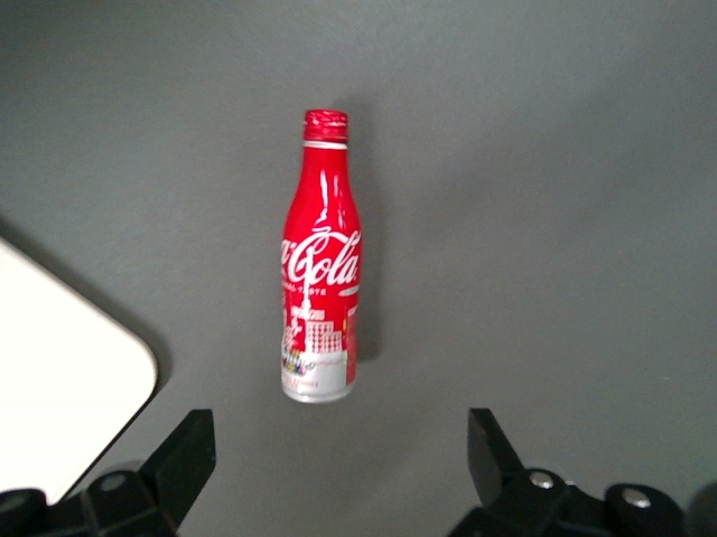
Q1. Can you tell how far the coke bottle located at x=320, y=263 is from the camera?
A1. 26.1 centimetres

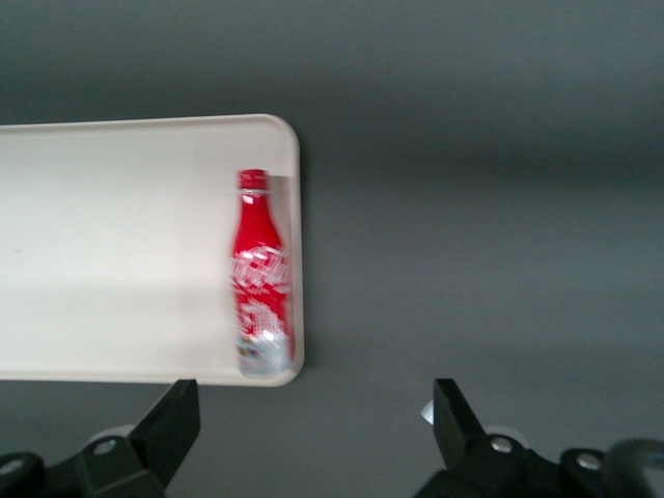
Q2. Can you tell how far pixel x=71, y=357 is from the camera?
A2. 42.6 centimetres

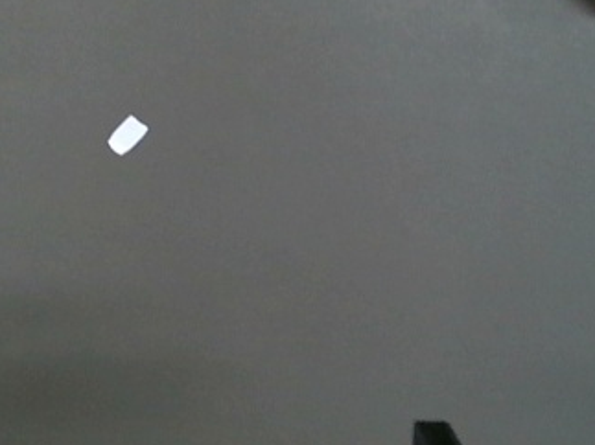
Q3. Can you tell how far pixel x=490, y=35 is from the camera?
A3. 53.9 centimetres

